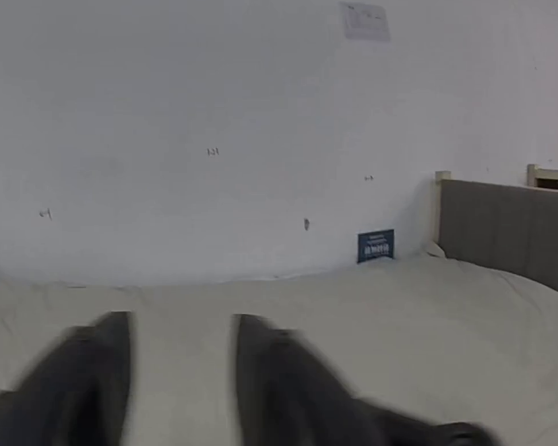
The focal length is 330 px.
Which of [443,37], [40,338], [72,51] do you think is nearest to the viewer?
[40,338]

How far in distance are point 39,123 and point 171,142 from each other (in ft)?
1.667

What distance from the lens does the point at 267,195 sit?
1192 millimetres

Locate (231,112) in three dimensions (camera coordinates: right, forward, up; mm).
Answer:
(-158, 1102, 388)

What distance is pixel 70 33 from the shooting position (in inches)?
34.44

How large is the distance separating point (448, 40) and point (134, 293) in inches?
67.86

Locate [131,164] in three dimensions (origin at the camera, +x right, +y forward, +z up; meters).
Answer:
(-0.509, 1.039, 0.199)

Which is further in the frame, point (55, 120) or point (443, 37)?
point (443, 37)

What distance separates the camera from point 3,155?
0.892 meters

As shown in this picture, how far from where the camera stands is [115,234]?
3.506 ft

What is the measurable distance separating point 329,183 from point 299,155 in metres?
0.161

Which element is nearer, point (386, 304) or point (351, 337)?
point (351, 337)

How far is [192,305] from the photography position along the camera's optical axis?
0.943m

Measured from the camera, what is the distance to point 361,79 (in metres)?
1.216

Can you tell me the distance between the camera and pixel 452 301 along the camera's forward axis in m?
0.890

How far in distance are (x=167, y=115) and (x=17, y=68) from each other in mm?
637

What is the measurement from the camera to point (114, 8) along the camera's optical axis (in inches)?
35.56

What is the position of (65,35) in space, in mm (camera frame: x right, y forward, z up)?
(-750, 871, 685)

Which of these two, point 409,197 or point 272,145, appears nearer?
point 272,145

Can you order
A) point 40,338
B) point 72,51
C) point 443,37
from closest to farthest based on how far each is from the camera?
point 40,338
point 72,51
point 443,37

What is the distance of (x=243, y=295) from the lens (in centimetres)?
103.0

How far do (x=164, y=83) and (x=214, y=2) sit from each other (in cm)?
37.3

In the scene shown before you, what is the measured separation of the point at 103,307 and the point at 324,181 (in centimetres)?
88.3
